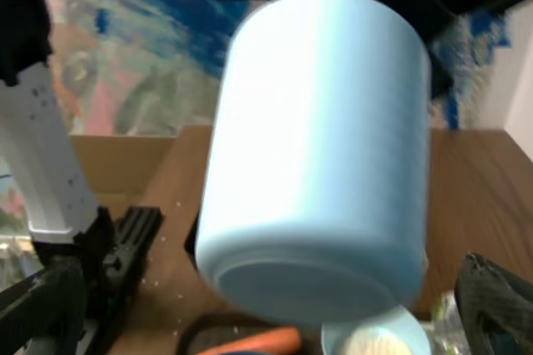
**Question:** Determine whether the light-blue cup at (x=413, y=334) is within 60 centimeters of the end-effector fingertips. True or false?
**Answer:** true

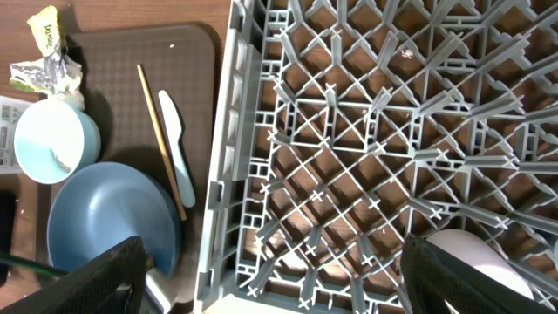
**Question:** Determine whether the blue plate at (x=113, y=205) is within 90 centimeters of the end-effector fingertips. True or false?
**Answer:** true

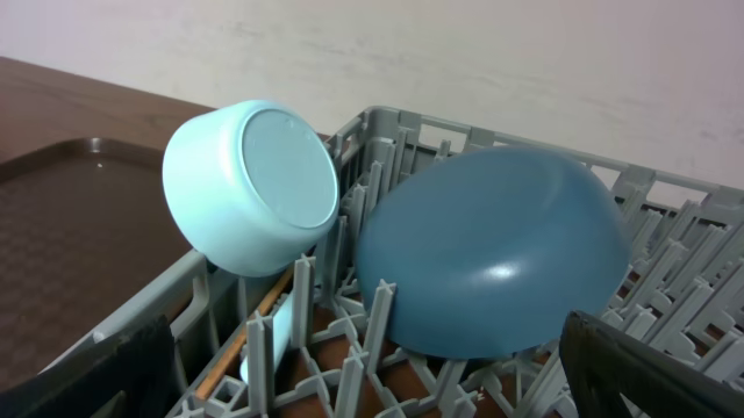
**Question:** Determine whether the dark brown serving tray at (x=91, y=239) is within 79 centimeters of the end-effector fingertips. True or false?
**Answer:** true

